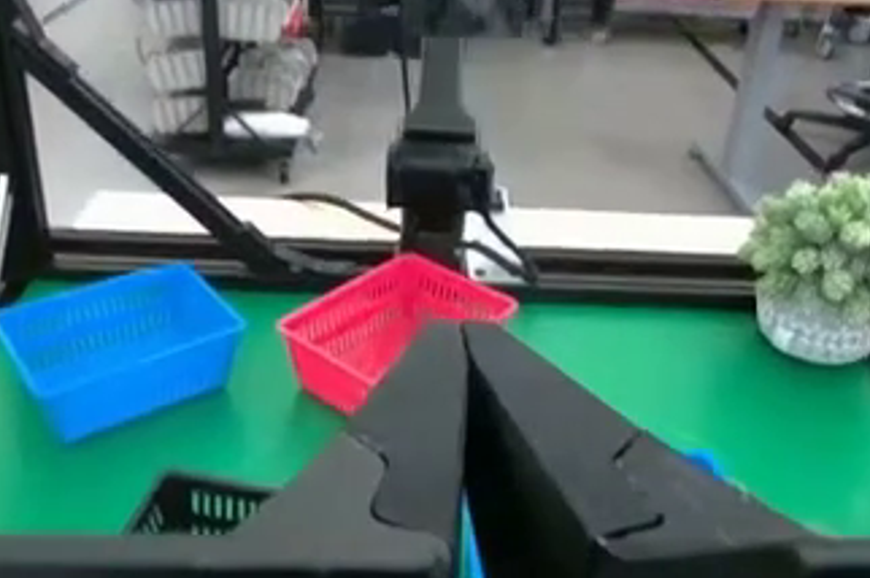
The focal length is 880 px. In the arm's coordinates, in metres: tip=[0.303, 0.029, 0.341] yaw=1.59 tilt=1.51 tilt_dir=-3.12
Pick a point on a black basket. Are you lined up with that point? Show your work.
Black basket: at (195, 506)
Where the gripper would land, going straight down: below the image
Error right in the image ~ -0.108 m
Error up in the image ~ 0.288 m
Image right, in the arm's axes = (cos(yaw), sin(yaw)) = (cos(1.59), sin(1.59)) = (-0.019, 1.000)
Image up, in the arm's axes = (-sin(yaw), cos(yaw)) = (-1.000, -0.019)
Move = error right * image right + error up * image up = -0.108 * (-0.019, 1.000) + 0.288 * (-1.000, -0.019) = (-0.286, -0.113) m
Goal = tip + move = (0.303, 0.029) + (-0.286, -0.113) = (0.017, -0.084) m
Length of the move = sqrt((-0.286)**2 + (-0.113)**2) = 0.308 m
Lined up (within 0.02 m)? 0.308 >= 0.02, so no
